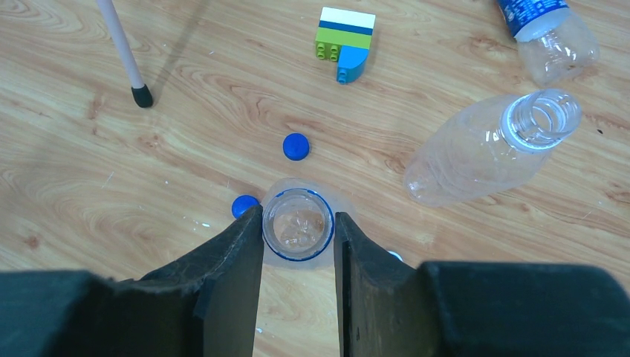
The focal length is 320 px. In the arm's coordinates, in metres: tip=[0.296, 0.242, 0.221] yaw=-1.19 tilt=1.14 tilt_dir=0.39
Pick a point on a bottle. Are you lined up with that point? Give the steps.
Bottle: pixel (489, 149)
Spot straight below the gripper: (299, 215)
Offset right in the picture ≈ 0.113 m
Offset up in the picture ≈ 0.044 m
Picture right, in the arm's axes = (cos(yaw), sin(yaw)) = (cos(-1.19), sin(-1.19)) = (0.372, -0.928)
Picture up, in the arm's axes = (-sin(yaw), cos(yaw)) = (0.928, 0.372)
Move = offset right × picture right + offset up × picture up = 0.113 × (0.372, -0.928) + 0.044 × (0.928, 0.372) = (0.083, -0.088) m
Goal = tip + move = (0.296, 0.242) + (0.083, -0.088) = (0.379, 0.154) m
Length of the move = √(0.083² + (-0.088)²) = 0.121 m
Lined up (within 0.02 m)? 0.121 ≥ 0.02, so no
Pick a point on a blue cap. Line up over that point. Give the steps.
Blue cap: pixel (296, 148)
Spot straight below the gripper: (299, 215)
Offset right in the picture ≈ -0.017 m
Offset up in the picture ≈ 0.103 m
Picture right, in the arm's axes = (cos(yaw), sin(yaw)) = (cos(-1.19), sin(-1.19)) = (0.372, -0.928)
Picture up, in the arm's axes = (-sin(yaw), cos(yaw)) = (0.928, 0.372)
Move = offset right × picture right + offset up × picture up = -0.017 × (0.372, -0.928) + 0.103 × (0.928, 0.372) = (0.089, 0.054) m
Goal = tip + move = (0.296, 0.242) + (0.089, 0.054) = (0.385, 0.296) m
Length of the move = √(0.089² + 0.054²) = 0.104 m
Lined up to begin with (within 0.02 m)? 0.104 ≥ 0.02, so no
